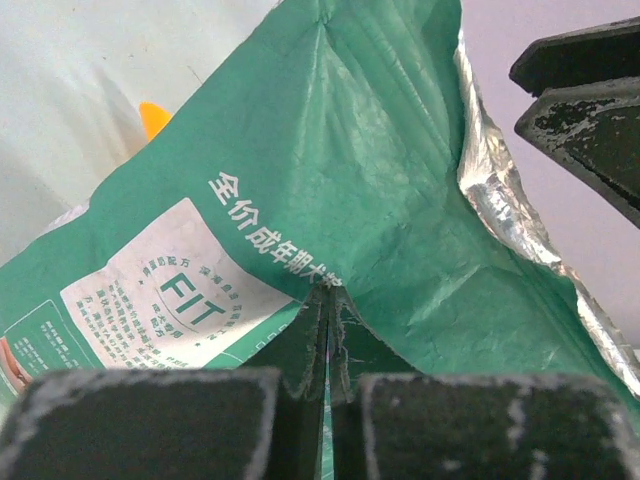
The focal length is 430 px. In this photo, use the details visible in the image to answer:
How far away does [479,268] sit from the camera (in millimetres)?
135

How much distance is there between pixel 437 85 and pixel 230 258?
0.261ft

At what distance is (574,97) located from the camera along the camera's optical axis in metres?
0.105

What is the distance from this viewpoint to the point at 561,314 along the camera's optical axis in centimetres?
13.2

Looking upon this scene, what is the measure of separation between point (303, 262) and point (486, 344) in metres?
0.066

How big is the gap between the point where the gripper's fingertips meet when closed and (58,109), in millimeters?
364

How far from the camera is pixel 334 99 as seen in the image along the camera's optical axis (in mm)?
117

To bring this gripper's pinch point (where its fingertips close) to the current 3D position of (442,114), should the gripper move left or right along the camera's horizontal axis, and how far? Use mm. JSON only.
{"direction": "right", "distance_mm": 32}

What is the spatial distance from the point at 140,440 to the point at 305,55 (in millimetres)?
102

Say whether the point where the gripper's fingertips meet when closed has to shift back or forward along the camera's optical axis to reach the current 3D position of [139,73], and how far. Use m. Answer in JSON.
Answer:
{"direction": "forward", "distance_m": 0.297}

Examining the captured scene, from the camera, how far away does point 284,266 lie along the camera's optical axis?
13.1 cm

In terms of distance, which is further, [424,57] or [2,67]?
[2,67]

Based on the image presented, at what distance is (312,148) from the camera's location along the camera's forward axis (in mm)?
118

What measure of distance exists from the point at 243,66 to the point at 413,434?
0.113 m

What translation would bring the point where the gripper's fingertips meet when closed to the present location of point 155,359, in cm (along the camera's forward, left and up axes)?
(0.7, 6.3, -2.4)

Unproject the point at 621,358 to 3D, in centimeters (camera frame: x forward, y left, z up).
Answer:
(13.7, -9.9, -3.9)

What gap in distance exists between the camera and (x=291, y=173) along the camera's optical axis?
11.9 centimetres

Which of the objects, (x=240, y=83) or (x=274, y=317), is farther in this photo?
(x=274, y=317)

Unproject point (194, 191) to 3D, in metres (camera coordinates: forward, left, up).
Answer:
(0.132, 0.038, 0.015)

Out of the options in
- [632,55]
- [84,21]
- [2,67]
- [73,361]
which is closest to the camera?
[632,55]

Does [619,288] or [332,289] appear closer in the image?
[332,289]

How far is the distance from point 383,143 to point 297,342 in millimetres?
63

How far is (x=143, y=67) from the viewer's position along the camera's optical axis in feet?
1.480

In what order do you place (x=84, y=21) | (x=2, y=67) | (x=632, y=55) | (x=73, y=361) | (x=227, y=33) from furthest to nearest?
(x=227, y=33) → (x=84, y=21) → (x=2, y=67) → (x=73, y=361) → (x=632, y=55)

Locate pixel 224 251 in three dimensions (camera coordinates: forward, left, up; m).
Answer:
(0.134, 0.029, -0.004)

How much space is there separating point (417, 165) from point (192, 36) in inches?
18.20

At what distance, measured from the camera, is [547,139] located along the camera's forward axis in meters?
0.114
